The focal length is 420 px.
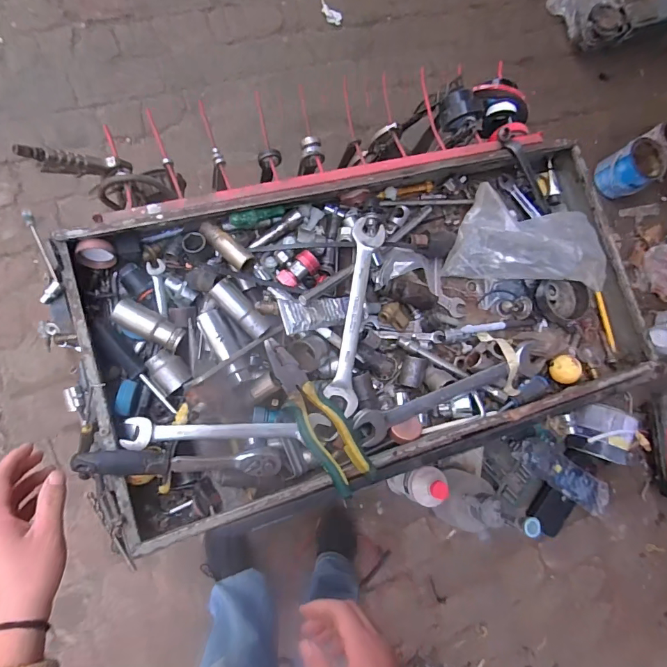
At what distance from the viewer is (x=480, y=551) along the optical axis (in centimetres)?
123.6

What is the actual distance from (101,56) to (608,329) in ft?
4.651

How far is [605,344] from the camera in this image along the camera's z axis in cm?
61.4

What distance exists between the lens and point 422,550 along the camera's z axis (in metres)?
1.187

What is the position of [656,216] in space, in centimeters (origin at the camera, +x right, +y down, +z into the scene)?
(110.1, -39.9, 142.6)

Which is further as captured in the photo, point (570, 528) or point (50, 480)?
point (570, 528)

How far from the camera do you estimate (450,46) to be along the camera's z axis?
1.358m

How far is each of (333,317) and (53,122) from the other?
1132 millimetres

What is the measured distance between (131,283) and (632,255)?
161.0cm

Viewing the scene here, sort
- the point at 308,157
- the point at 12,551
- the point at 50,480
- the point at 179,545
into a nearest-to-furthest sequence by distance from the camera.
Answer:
the point at 12,551, the point at 50,480, the point at 308,157, the point at 179,545

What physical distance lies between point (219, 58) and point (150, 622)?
1.541 metres

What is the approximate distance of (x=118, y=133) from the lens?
3.780 ft

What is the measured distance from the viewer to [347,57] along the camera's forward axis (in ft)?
4.376

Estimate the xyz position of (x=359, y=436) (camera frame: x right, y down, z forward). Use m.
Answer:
(0.031, 0.122, 0.494)

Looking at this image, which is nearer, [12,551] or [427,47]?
[12,551]

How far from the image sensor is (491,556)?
124.7 cm

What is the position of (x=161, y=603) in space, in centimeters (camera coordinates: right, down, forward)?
(-43.3, 68.1, 105.8)

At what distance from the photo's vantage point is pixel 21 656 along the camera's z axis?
1.052ft

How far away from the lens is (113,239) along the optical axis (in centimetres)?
47.7

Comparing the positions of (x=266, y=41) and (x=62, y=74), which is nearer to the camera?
(x=62, y=74)

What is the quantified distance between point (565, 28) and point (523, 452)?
1462 mm

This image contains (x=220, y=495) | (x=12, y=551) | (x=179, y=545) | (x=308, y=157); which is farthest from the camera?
(x=179, y=545)

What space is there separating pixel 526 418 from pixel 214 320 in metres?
0.400
